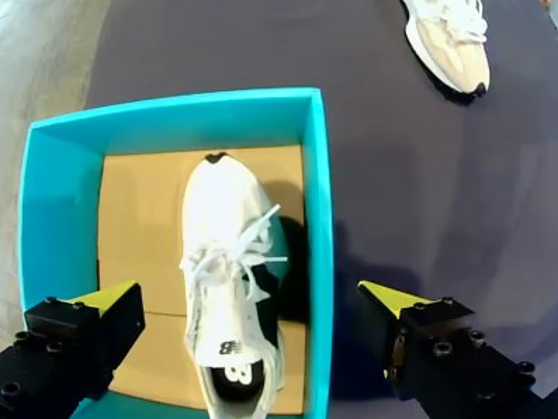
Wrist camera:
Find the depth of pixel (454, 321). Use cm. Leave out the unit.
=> 7.6
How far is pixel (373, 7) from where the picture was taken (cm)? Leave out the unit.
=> 37.3
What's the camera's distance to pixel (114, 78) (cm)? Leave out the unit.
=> 37.4
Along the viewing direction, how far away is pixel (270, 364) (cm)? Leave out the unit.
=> 25.1
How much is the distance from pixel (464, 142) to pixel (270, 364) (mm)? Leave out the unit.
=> 370
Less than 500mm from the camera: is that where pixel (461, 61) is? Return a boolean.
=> True
